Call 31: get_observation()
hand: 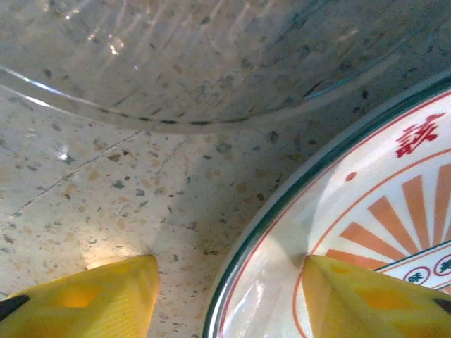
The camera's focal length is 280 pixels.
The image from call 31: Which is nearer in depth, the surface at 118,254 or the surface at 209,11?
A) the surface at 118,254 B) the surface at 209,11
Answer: B)
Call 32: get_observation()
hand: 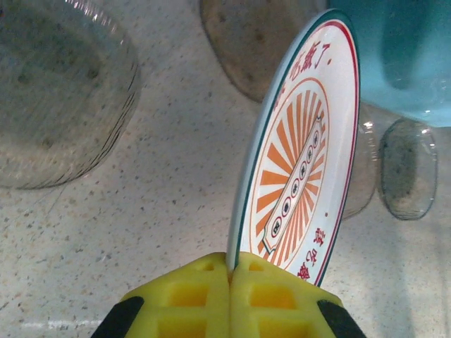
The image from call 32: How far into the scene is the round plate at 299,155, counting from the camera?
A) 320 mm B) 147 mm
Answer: B)
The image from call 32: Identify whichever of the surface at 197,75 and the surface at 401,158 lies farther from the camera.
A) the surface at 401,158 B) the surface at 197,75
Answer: A)
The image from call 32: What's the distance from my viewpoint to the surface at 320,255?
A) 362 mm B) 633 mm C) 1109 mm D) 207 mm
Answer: D)
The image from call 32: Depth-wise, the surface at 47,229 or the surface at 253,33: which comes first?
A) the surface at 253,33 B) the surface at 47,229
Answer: B)
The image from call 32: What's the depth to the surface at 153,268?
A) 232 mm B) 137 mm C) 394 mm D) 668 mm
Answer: A)
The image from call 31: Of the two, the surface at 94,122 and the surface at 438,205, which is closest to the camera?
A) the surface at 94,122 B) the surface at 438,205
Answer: A)
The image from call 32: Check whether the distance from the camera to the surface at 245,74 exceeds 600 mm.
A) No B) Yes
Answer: A)
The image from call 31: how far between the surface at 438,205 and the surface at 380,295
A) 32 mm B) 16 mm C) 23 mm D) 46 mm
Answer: D)
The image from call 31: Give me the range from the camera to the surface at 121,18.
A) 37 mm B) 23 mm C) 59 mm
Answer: C)
